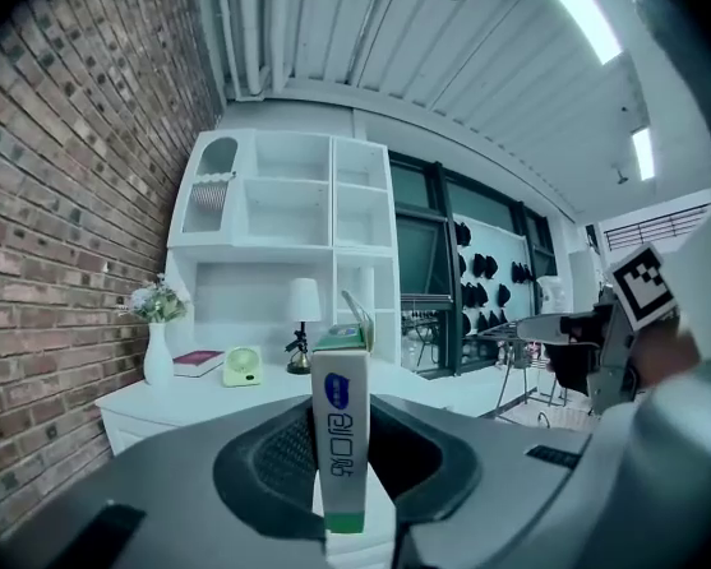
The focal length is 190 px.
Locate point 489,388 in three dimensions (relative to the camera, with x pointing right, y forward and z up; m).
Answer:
(1.110, 1.297, -0.824)

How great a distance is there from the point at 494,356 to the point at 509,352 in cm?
24.6

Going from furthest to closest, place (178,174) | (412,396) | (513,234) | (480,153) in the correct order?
(513,234), (480,153), (178,174), (412,396)

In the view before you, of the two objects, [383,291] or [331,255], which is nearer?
[331,255]

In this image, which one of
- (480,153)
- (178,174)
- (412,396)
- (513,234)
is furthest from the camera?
(513,234)

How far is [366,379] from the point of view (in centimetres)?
7.6

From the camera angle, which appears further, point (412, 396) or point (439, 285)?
point (439, 285)

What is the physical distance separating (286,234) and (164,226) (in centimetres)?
64.7

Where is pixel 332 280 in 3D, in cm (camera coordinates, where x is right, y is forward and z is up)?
(-9.2, 77.8, 1.8)

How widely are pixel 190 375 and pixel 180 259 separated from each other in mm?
520

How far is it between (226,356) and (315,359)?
689 millimetres

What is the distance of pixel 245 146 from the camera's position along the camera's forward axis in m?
0.754

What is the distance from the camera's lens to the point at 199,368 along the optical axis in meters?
0.549

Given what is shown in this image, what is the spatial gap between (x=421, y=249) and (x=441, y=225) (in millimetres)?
325

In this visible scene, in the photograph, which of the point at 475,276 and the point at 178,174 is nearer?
the point at 178,174

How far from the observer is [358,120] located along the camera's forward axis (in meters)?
1.410

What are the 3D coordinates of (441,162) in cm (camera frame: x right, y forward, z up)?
(98.2, 195.5, 139.1)

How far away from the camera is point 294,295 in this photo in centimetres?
73.8

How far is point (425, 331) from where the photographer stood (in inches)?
68.68

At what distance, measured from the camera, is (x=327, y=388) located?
77 millimetres

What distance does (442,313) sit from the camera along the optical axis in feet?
5.871

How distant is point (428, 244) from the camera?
185.5 cm

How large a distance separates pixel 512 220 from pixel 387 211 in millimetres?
2689
